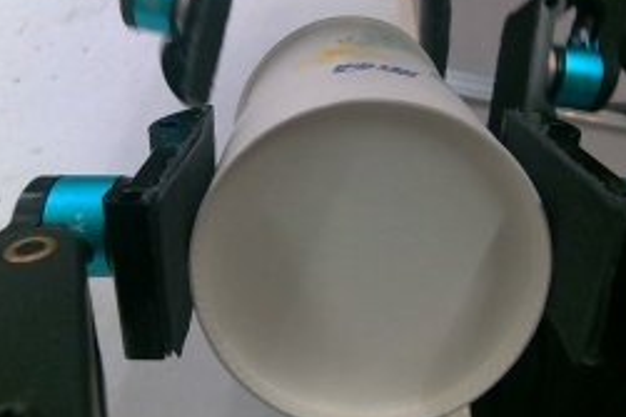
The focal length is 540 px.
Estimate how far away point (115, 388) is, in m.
0.200
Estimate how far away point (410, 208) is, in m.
0.078
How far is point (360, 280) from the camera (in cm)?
8.0
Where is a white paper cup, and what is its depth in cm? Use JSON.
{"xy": [372, 258], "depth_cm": 7.9}
